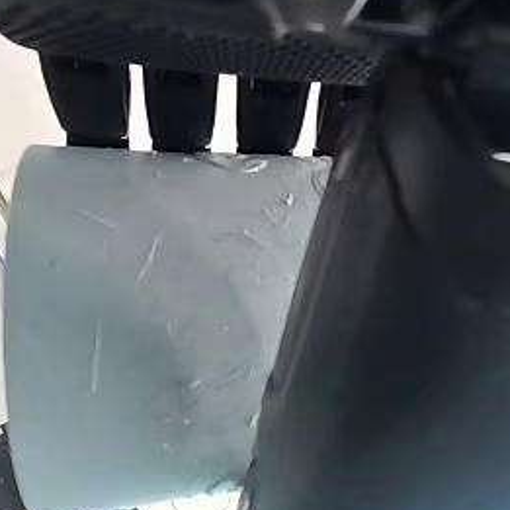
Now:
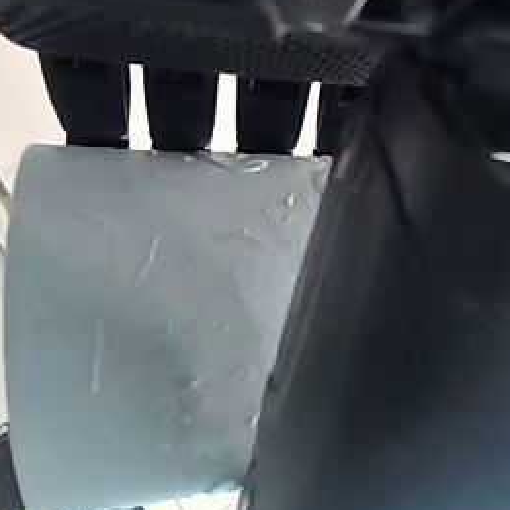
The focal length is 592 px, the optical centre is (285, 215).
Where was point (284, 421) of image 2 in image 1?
on the gripper
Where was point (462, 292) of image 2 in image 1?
on the gripper
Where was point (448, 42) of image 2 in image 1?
on the gripper
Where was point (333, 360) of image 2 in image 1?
on the gripper
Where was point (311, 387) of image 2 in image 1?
on the gripper
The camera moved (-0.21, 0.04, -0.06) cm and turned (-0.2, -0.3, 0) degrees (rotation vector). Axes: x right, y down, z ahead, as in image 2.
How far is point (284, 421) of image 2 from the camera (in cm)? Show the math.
Same point in image 1: it moves with the camera, so can't triangulate
Estimated depth ~ 6.9 cm
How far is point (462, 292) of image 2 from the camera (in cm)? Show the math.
Same point in image 1: it moves with the camera, so can't triangulate
Estimated depth ~ 5.4 cm
